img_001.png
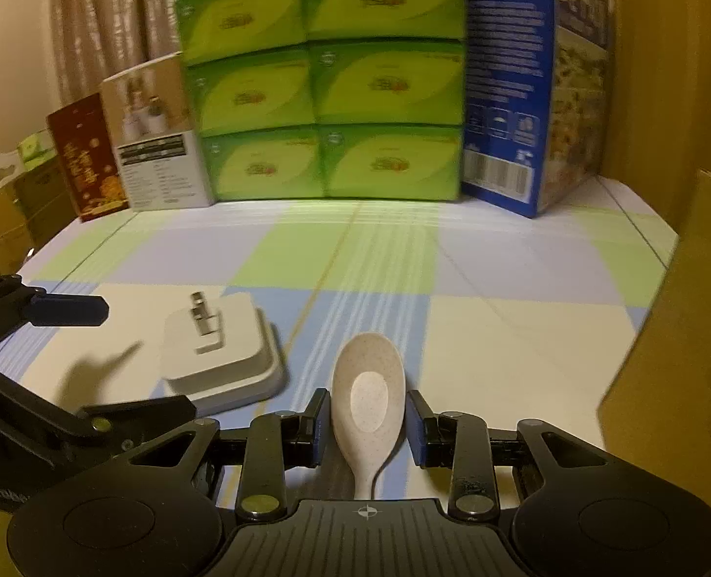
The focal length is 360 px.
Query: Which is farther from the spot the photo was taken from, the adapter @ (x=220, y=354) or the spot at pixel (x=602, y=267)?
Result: The spot at pixel (x=602, y=267)
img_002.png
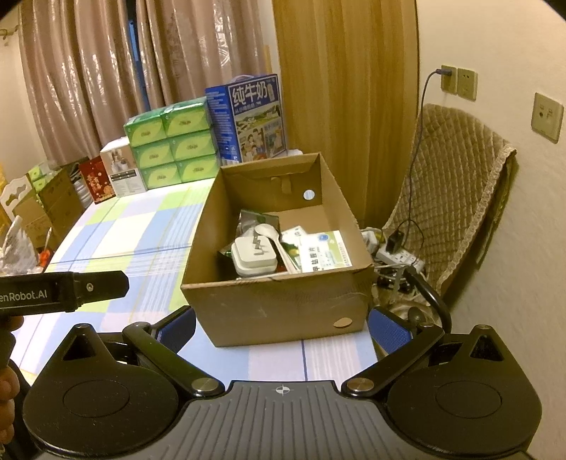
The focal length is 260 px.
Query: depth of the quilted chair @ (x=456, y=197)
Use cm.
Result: 62.6 cm
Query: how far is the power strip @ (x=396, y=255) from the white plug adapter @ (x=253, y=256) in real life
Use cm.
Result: 57.4 cm
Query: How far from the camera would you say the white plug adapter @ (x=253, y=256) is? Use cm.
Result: 39.5 cm
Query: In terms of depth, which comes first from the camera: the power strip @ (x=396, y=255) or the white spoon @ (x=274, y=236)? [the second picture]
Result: The white spoon
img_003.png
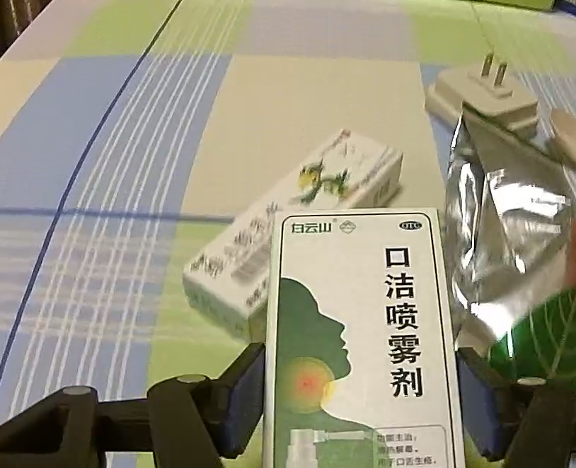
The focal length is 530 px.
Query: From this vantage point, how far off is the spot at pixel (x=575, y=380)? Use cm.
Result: 18.3 cm
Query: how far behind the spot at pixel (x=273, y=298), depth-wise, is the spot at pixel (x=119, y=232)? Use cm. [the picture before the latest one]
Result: 34.9 cm
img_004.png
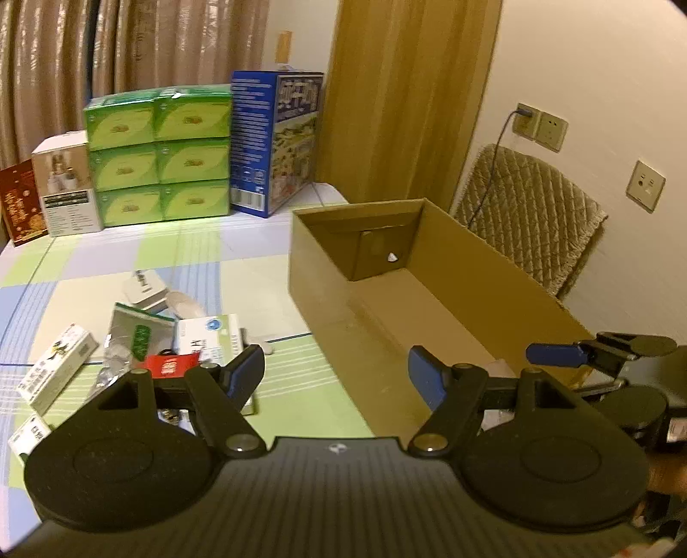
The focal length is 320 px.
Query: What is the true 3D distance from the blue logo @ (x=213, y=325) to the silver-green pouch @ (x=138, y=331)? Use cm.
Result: 9.2 cm
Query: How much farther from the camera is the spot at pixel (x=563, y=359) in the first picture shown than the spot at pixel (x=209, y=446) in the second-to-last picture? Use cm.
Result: 10.4 cm
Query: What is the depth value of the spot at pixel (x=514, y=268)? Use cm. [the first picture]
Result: 25.6 cm
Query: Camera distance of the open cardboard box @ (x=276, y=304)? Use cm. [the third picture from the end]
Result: 29.6 cm
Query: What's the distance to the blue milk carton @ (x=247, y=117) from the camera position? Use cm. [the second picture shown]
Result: 70.3 cm
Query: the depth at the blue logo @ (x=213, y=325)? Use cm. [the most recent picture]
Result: 34.8 cm
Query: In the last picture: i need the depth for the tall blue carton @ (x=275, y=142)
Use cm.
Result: 53.6 cm
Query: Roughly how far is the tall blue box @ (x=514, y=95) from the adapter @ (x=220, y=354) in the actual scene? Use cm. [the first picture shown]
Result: 30.4 cm
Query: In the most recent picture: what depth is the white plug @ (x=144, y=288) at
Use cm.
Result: 37.1 cm
